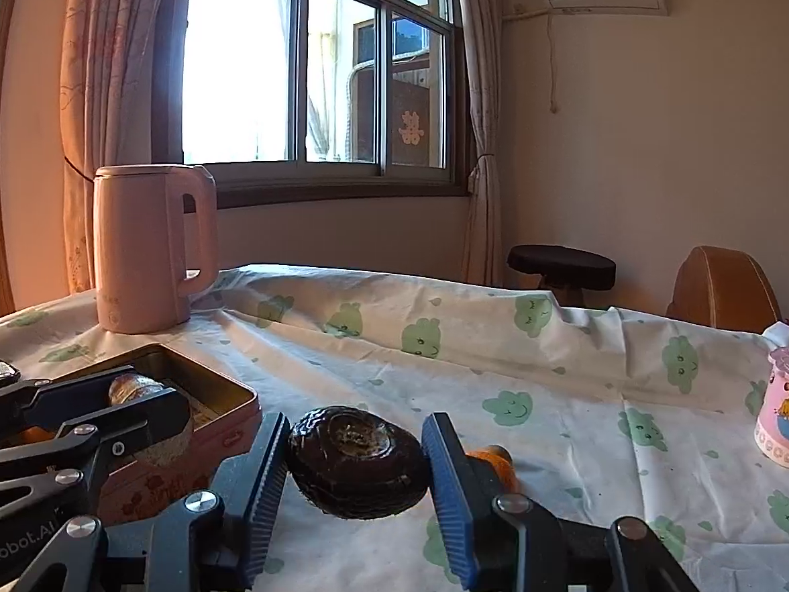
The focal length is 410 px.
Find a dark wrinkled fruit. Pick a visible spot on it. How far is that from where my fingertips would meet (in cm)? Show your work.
Where the fingertips would meet: at (356, 429), depth ≈ 12.9 cm
Dark wrinkled fruit: at (361, 467), depth ≈ 10.2 cm
Forward = object depth − fingertip depth = 10.2 − 12.9 = -2.7 cm
Right of the fingertips ≈ 0.1 cm
Down from the fingertips ≈ 0.3 cm
Straight-line distance = √(forward² + right² + down²) = √((-2.7)² + 0.1² + 0.3²) = 2.7 cm
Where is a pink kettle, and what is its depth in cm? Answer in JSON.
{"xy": [145, 285], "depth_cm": 47.7}
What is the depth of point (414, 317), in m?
0.45
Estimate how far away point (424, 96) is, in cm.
210.5
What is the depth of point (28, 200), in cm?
83.4
